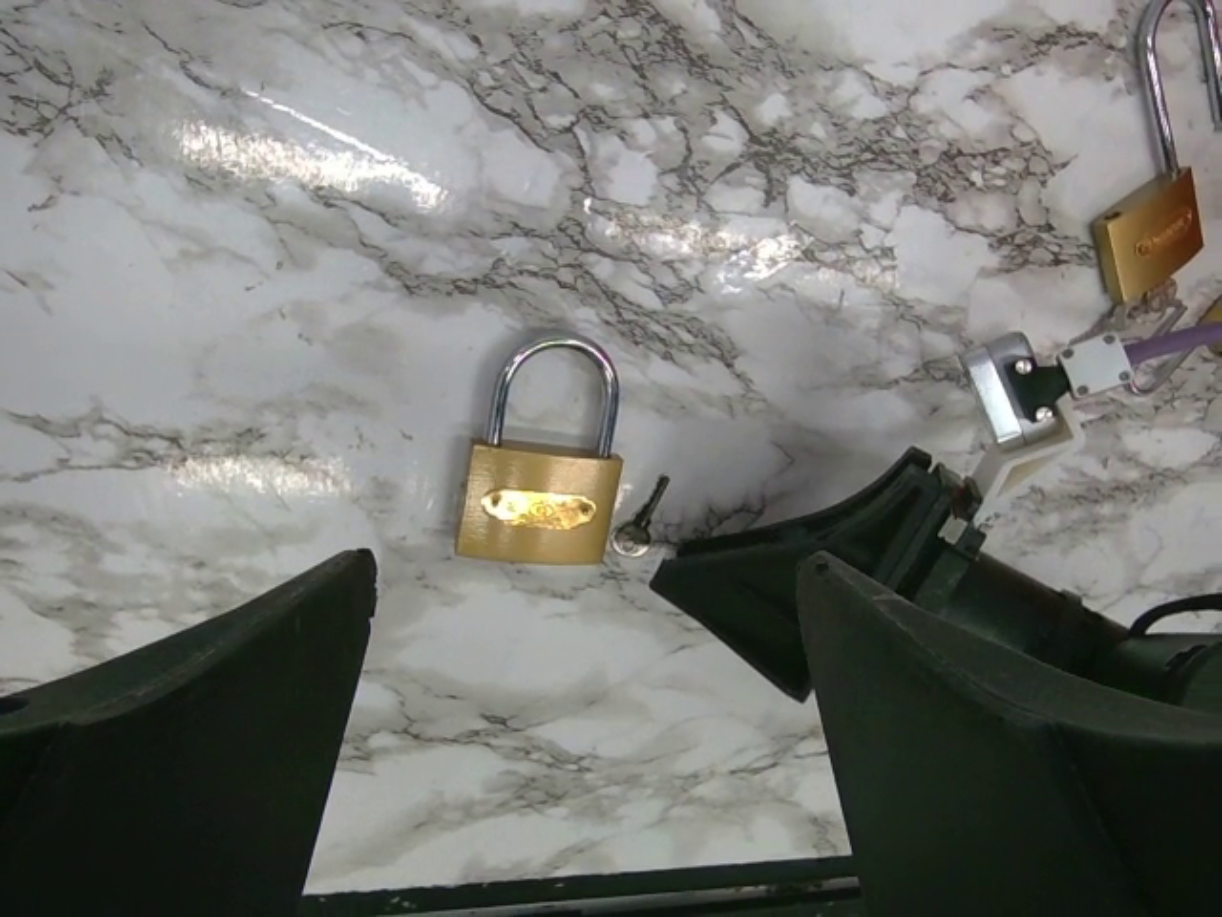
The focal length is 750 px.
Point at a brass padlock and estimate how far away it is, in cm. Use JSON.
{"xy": [541, 501], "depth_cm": 31.8}
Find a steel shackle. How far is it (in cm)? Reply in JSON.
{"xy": [562, 339], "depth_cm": 30.7}
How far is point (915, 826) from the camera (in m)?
0.091
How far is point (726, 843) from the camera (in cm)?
43.7
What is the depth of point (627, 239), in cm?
31.2
